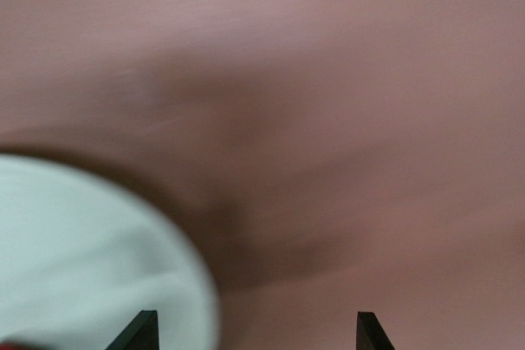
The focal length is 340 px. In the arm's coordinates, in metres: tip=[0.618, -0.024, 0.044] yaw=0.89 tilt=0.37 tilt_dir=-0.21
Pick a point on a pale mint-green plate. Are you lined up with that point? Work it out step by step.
Pale mint-green plate: at (91, 256)
Where the gripper would land: (249, 259)
Offset right in the picture: about -0.087 m
Offset up in the picture: about 0.017 m
Picture right, in the arm's axes = (cos(yaw), sin(yaw)) = (cos(0.89), sin(0.89)) = (0.629, 0.777)
Picture up, in the arm's axes = (-sin(yaw), cos(yaw)) = (-0.777, 0.629)
Move = offset right * picture right + offset up * picture up = -0.087 * (0.629, 0.777) + 0.017 * (-0.777, 0.629) = (-0.068, -0.057) m
New position = tip + move = (0.618, -0.024) + (-0.068, -0.057) = (0.550, -0.081) m
Distance to move = sqrt((-0.068)^2 + (-0.057)^2) = 0.089 m
Lined up (within 0.02 m)? 0.089 >= 0.02, so no
